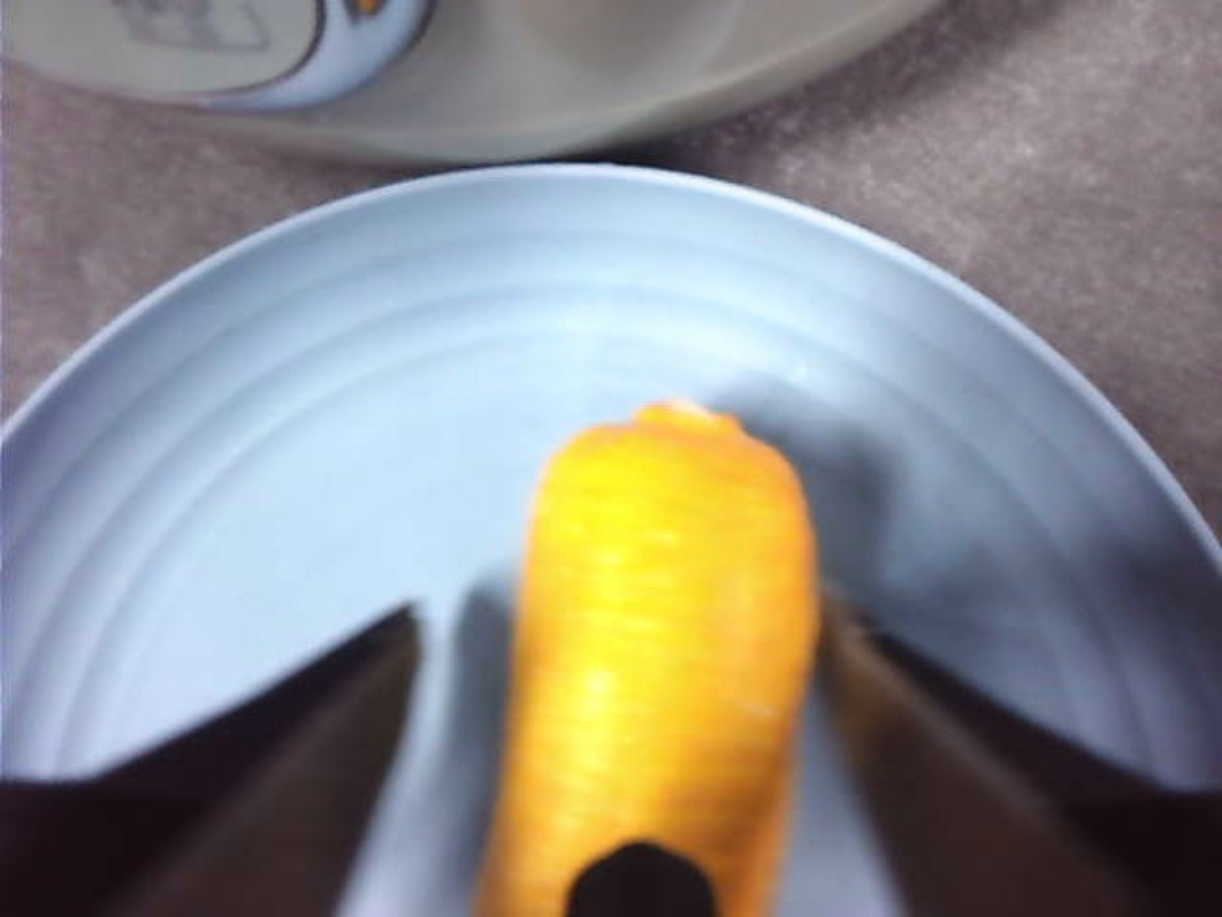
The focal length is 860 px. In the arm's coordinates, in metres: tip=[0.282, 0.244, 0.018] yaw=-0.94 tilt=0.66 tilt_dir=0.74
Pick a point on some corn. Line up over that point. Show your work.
Corn: at (659, 648)
Spot straight below the gripper: (625, 622)
Error right in the image ≈ 0.007 m
Error up in the image ≈ -0.006 m
Image right, in the arm's axes = (cos(yaw), sin(yaw)) = (cos(-0.94), sin(-0.94)) = (0.590, -0.808)
Image up, in the arm's axes = (-sin(yaw), cos(yaw)) = (0.808, 0.590)
Move = error right · image right + error up · image up = 0.007 · (0.590, -0.808) + (-0.006) · (0.808, 0.590) = (-0.001, -0.009) m
Goal = tip + move = (0.282, 0.244) + (-0.001, -0.009) = (0.281, 0.235) m
Distance to move = √((-0.001)² + (-0.009)²) = 0.009 m
Lined up already (within 0.02 m)? 0.009 < 0.02, so yes
